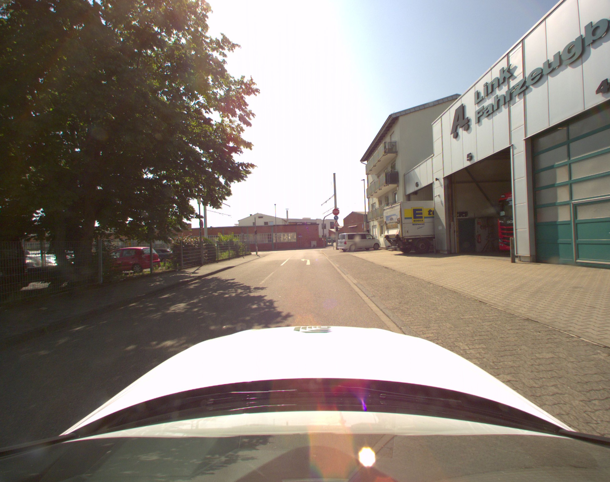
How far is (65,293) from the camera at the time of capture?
6.60 meters

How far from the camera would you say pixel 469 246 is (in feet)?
48.9

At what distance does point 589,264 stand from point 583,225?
4.03 feet

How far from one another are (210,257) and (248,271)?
7.06m

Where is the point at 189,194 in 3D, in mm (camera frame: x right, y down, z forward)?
(-5879, -2166, 11200)

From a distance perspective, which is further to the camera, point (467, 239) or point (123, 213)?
point (467, 239)

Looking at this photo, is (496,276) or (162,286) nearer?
(496,276)

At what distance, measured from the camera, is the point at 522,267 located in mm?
7802

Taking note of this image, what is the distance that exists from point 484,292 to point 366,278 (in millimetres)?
3627

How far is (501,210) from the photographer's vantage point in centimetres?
1218

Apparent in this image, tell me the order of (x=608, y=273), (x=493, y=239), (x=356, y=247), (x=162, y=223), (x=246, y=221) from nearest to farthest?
1. (x=608, y=273)
2. (x=162, y=223)
3. (x=493, y=239)
4. (x=356, y=247)
5. (x=246, y=221)

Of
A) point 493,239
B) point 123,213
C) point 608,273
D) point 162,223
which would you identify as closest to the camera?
point 608,273

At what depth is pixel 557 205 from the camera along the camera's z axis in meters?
8.00

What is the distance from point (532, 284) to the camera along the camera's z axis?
5.60 m

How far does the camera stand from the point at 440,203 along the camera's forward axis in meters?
14.6

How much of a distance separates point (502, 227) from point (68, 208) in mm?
17709

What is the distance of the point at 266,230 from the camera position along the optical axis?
4803 centimetres

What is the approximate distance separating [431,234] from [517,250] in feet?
20.4

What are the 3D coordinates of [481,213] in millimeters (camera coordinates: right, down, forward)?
(11357, -1721, 15063)

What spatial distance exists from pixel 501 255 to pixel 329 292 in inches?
421

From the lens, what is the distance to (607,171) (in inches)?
260

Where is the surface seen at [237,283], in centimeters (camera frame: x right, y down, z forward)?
(-263, 159, 835)

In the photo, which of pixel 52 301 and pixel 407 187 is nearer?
pixel 52 301
